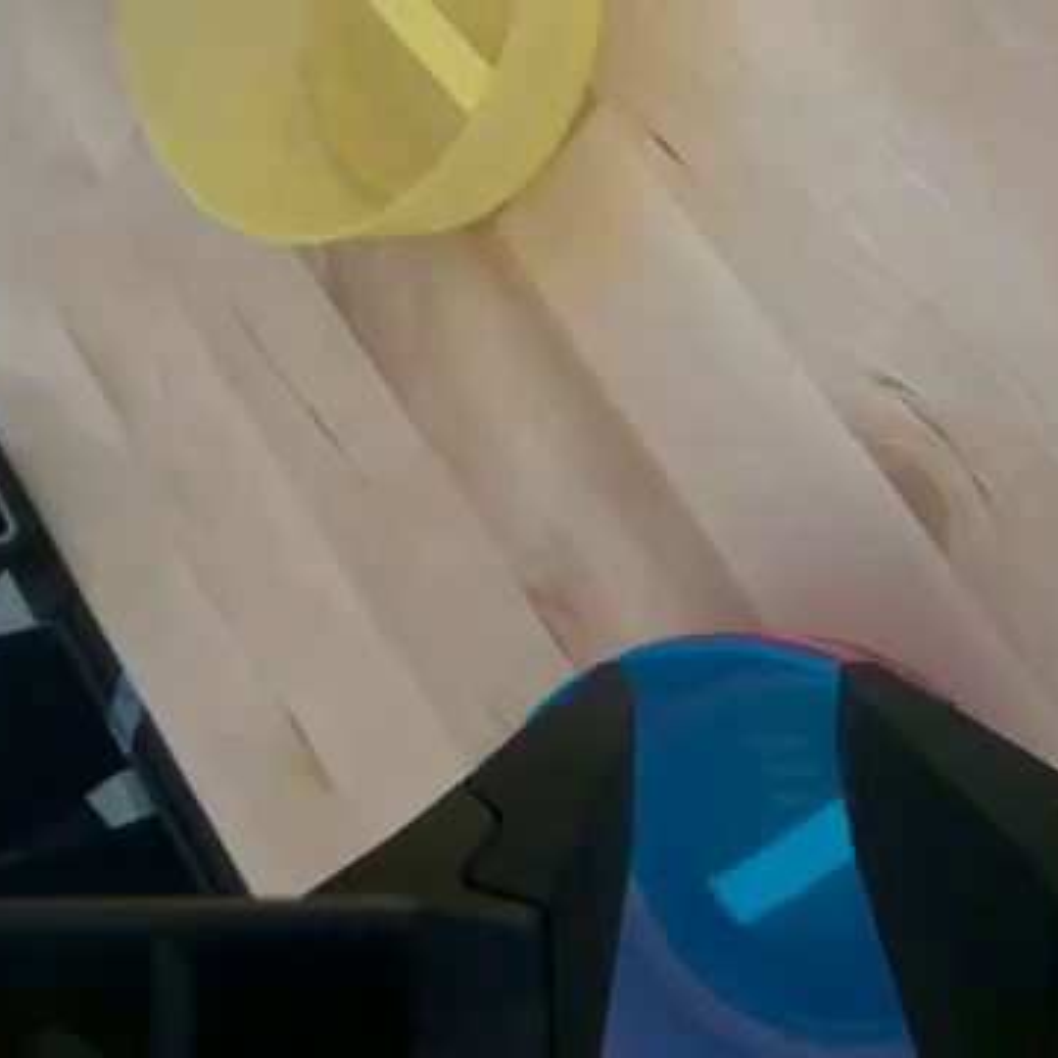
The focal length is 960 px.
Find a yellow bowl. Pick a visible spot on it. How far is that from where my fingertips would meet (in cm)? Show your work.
Where the fingertips would meet: at (753, 697), depth ~ 10.9 cm
Yellow bowl: at (351, 119), depth ~ 25.1 cm
Ahead = object depth - fingertip depth = 25.1 - 10.9 = 14.2 cm
Right of the fingertips ~ -9.3 cm
Down from the fingertips ~ -12.9 cm
Straight-line distance = sqrt(ahead**2 + right**2 + down**2) = sqrt(14.2**2 + (-9.3)**2 + (-12.9)**2) = 21.3 cm
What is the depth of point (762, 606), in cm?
21.7
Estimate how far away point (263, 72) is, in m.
0.255
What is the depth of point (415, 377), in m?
0.252
